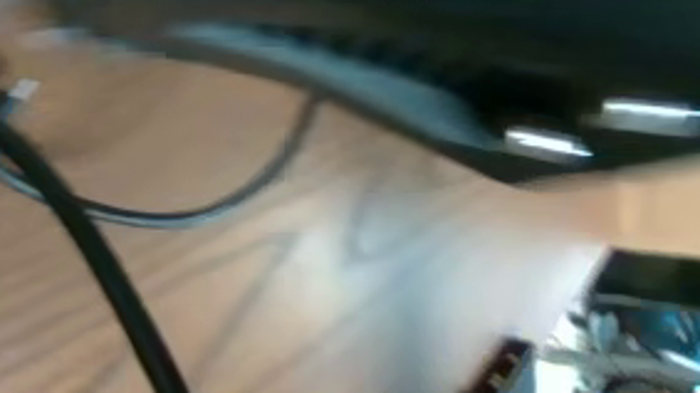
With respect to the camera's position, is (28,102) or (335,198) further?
(335,198)

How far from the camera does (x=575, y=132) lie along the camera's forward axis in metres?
0.108

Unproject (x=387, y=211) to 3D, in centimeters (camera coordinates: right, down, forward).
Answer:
(2.0, 0.8, 45.3)

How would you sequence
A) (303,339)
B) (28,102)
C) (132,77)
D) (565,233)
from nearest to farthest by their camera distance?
(28,102) < (132,77) < (303,339) < (565,233)

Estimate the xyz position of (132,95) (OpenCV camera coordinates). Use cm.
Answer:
(-7.7, -3.6, 27.7)

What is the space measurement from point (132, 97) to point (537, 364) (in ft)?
1.604

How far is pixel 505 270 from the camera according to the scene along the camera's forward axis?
2.091ft

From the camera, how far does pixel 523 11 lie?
0.229 feet

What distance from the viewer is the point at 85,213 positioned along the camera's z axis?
0.263 meters

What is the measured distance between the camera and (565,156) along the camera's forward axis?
0.112 m

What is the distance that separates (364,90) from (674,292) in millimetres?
3240

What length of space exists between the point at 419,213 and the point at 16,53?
11.67 inches

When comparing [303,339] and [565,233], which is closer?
[303,339]

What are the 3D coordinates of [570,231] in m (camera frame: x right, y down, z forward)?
(0.208, 0.032, 0.784)

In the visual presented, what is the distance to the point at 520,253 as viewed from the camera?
664mm

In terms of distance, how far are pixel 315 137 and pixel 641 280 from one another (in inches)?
117.54

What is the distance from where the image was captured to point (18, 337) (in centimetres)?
24.6

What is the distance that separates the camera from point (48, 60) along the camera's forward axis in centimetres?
24.4

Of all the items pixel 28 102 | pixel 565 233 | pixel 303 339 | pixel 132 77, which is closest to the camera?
pixel 28 102

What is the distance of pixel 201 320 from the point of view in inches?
12.72

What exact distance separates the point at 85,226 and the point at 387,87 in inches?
7.35

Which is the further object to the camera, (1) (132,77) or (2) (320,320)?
(2) (320,320)

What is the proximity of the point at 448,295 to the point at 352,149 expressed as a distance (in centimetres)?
16.9
